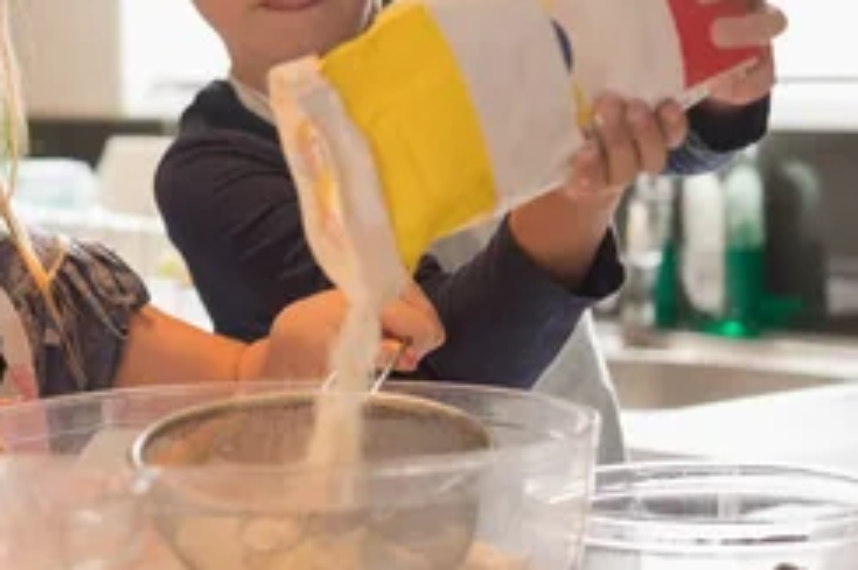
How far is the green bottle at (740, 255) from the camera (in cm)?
251.4
